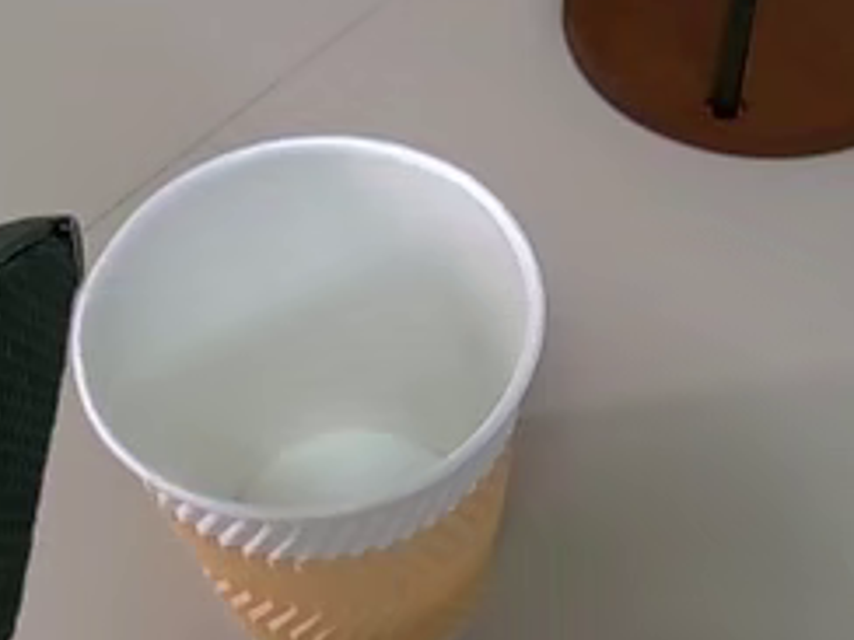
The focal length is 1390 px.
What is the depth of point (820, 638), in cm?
26.4
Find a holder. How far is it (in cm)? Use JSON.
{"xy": [831, 12], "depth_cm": 36.5}
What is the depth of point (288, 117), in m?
0.367
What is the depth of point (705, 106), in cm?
35.0
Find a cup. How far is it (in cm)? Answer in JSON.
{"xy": [309, 326], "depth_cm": 26.5}
